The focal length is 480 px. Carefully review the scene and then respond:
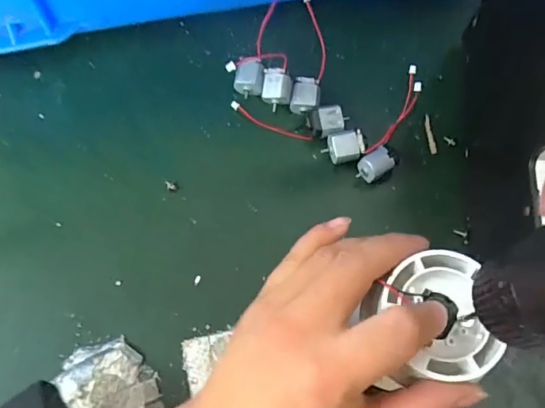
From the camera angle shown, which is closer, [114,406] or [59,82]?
[114,406]

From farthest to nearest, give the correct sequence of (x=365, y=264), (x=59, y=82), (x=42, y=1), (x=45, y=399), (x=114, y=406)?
(x=59, y=82)
(x=42, y=1)
(x=114, y=406)
(x=45, y=399)
(x=365, y=264)

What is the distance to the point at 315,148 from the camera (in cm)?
31.9

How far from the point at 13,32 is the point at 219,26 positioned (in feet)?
0.442

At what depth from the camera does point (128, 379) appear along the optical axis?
0.884 feet

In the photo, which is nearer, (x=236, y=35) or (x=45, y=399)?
(x=45, y=399)

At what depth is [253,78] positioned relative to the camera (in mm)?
320

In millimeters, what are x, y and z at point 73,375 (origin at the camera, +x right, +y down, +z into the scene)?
(-112, 97, 270)

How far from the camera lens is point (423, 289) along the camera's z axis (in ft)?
0.705

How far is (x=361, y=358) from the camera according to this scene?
0.173 m

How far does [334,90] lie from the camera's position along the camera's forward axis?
1.129ft

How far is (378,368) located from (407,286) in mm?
45

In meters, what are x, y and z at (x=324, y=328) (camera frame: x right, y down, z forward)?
(0.020, 0.048, 0.187)

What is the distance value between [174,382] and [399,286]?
5.67 inches

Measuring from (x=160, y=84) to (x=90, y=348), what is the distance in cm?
17.7

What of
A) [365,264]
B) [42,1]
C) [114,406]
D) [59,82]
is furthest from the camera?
[59,82]

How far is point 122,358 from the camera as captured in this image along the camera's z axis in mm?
272

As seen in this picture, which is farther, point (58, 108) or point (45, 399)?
point (58, 108)

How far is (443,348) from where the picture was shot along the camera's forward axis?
20.5cm

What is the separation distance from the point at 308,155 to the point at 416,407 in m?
0.171

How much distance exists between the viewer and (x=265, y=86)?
1.042ft

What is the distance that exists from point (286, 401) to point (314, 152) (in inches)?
6.93

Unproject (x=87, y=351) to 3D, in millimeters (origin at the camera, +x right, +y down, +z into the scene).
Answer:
(-106, 84, 275)
